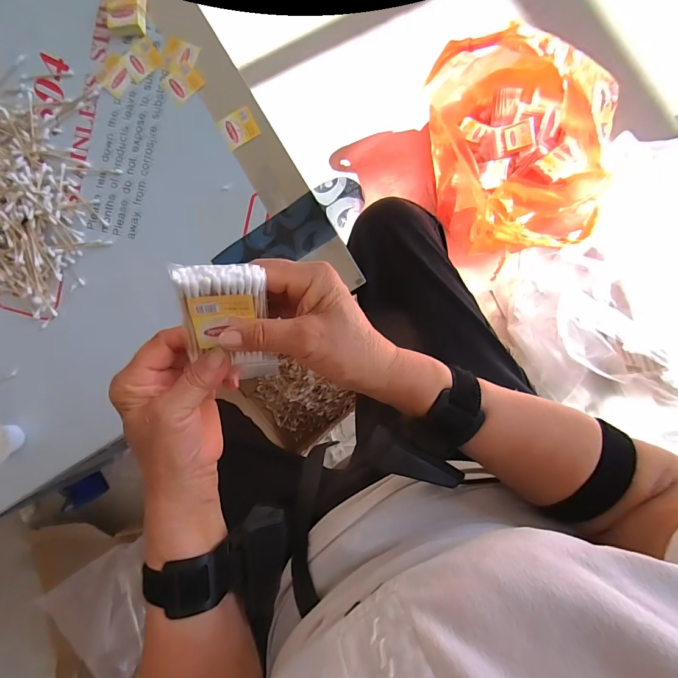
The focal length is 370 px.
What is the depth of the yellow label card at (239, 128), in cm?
43.8
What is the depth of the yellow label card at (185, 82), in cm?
44.5
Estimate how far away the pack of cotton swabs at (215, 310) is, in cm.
25.4
